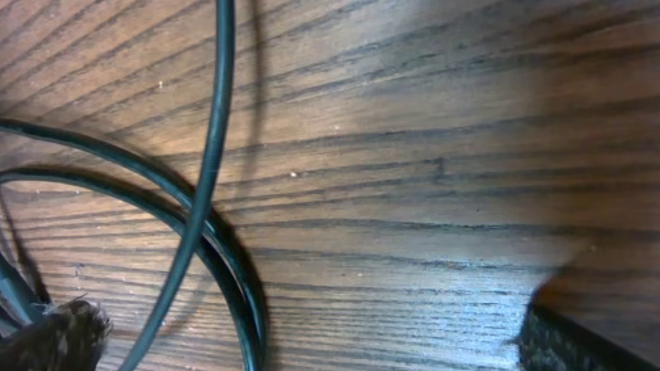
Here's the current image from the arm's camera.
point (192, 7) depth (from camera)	0.105 meters.
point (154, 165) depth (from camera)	0.129 meters.
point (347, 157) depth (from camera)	0.103 meters.
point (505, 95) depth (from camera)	0.084 meters.
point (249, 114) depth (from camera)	0.109 meters.
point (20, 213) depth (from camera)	0.170 meters.
